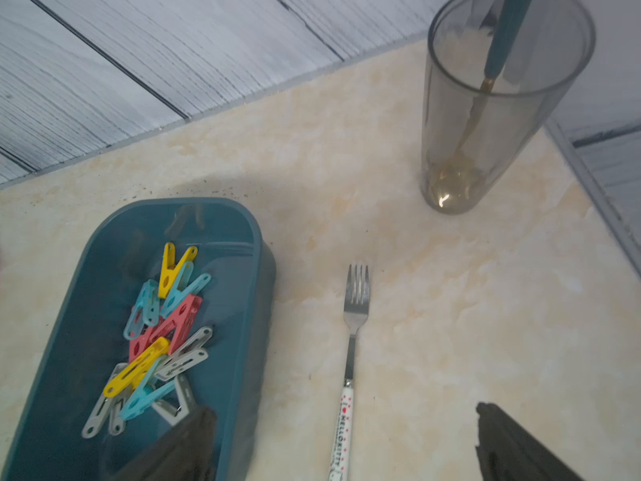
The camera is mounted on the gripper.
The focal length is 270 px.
Query: If I put my fingers on the right side of the small plastic spring clothespins near (157,332), from the camera's view, are they between the small plastic spring clothespins near (157,332) and the metal fork near (355,300)?
a: yes
b: no
Result: a
Query: Suppose the metal fork near (355,300) gets carried past the small plastic spring clothespins near (157,332) to its far side. Would it go right or left across the image?
a: right
b: left
Result: b
